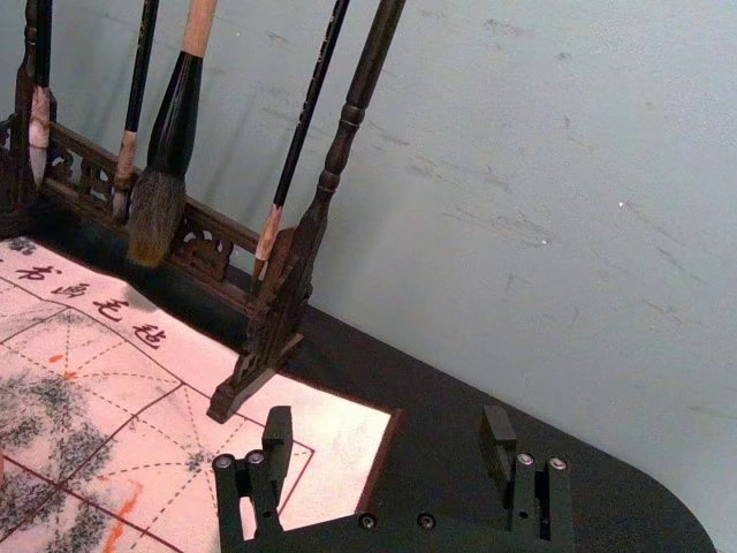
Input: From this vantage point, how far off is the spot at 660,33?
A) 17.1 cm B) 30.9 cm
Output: B
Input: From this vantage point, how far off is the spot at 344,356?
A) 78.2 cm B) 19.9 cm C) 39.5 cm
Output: C
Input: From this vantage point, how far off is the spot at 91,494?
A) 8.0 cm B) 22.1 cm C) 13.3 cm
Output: B
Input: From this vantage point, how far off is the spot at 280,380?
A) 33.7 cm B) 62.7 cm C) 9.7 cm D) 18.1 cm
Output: A
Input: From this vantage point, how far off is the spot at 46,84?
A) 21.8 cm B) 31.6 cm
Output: B
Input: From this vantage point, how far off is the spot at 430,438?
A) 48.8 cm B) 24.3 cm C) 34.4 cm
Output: C
